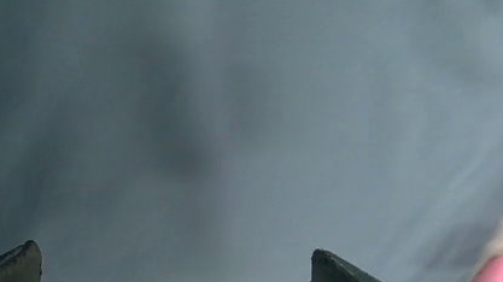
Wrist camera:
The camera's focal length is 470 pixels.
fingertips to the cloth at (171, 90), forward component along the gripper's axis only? Around 6 cm to go.
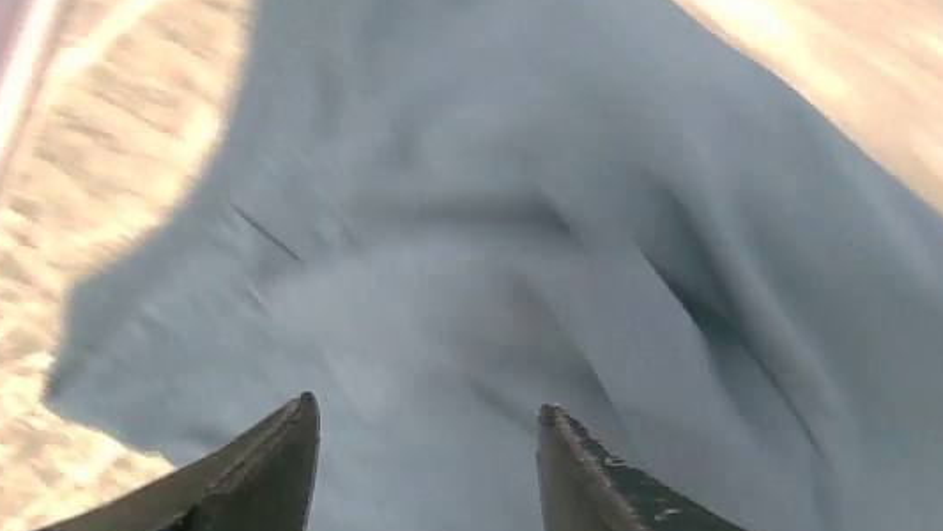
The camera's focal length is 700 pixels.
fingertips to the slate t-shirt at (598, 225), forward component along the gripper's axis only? Around 10 cm to go.
